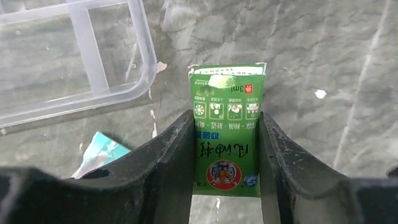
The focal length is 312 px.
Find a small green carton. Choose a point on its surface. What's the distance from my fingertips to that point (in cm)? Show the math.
Where the fingertips would meet: at (243, 121), depth ≈ 14.9 cm
Small green carton: at (226, 98), depth ≈ 13.0 cm
Ahead = object depth - fingertip depth = 13.0 - 14.9 = -1.9 cm
Right of the fingertips ≈ -0.7 cm
Down from the fingertips ≈ -1.2 cm
Distance = √(ahead² + right² + down²) = √((-1.9)² + (-0.7)² + (-1.2)²) = 2.4 cm
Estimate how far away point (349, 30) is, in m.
0.218
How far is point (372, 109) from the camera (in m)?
0.228
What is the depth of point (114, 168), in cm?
8.0
